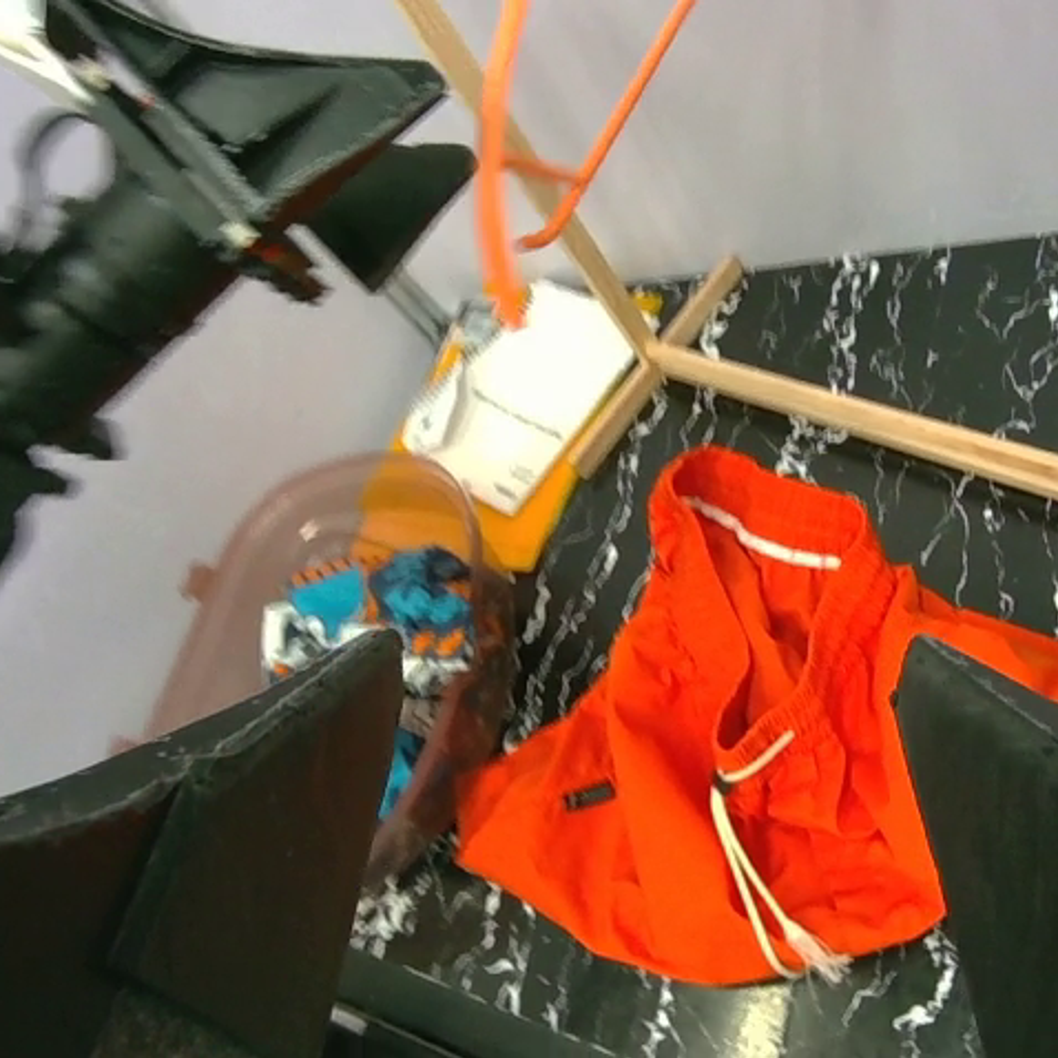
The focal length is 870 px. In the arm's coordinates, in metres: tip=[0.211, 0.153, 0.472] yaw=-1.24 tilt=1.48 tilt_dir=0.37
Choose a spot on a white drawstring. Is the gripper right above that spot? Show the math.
White drawstring: pixel (811, 950)
Going straight down, the gripper lands at: (1014, 983)
Offset right in the image ≈ -0.099 m
Offset up in the image ≈ 0.018 m
Image right, in the arm's axes = (cos(yaw), sin(yaw)) = (cos(-1.24), sin(-1.24)) = (0.325, -0.946)
Image up, in the arm's axes = (-sin(yaw), cos(yaw)) = (0.946, 0.325)
Move = offset right * image right + offset up * image up = -0.099 * (0.325, -0.946) + 0.018 * (0.946, 0.325) = (-0.015, 0.100) m
Goal = tip + move = (0.211, 0.153) + (-0.015, 0.100) = (0.196, 0.253) m
Distance to move = sqrt((-0.015)^2 + 0.100^2) = 0.101 m
Lined up (within 0.02 m)? 0.101 >= 0.02, so no
